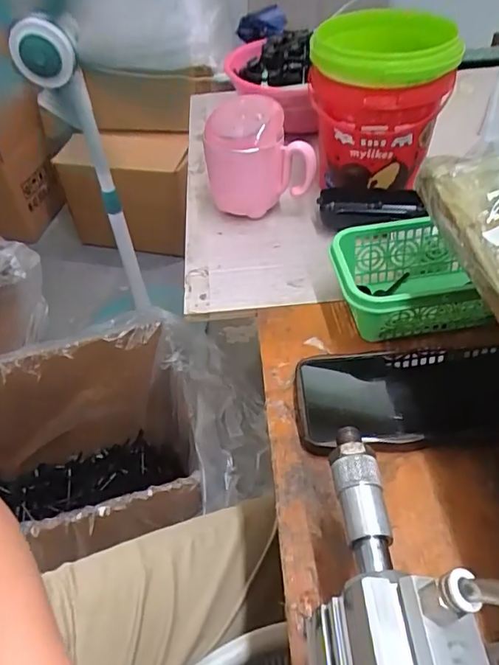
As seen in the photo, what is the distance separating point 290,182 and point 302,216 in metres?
0.037

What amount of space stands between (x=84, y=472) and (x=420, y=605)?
836mm

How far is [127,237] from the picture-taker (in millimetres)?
1223

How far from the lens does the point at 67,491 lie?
91.5 cm

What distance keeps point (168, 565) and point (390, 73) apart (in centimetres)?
46.6

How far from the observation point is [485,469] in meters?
0.326

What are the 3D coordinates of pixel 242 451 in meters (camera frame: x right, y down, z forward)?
(-0.008, 0.135, 0.591)

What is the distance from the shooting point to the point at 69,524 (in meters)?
0.593

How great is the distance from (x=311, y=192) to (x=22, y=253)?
2.342 feet

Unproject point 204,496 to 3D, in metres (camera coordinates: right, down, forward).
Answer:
(-0.053, 0.192, 0.609)

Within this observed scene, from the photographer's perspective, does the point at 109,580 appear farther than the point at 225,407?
No

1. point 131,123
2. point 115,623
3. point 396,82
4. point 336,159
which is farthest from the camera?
point 131,123

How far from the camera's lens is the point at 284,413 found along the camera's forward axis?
14.68 inches

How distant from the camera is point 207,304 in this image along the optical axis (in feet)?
1.512

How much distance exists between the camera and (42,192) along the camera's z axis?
5.760ft

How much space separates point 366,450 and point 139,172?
1306mm

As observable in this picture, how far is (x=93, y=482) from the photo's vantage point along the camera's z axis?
3.040ft

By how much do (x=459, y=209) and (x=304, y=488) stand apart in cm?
19.4

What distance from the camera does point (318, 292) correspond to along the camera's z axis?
18.11 inches

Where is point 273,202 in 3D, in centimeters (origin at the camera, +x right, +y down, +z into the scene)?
(2.5, -13.5, 54.0)

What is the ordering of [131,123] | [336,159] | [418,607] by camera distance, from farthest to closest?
1. [131,123]
2. [336,159]
3. [418,607]

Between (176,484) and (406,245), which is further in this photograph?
(176,484)

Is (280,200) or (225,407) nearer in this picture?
(280,200)
